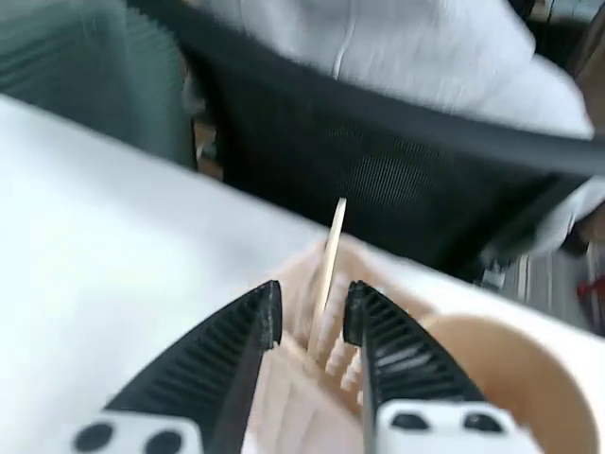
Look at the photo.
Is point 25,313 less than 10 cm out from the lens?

No.

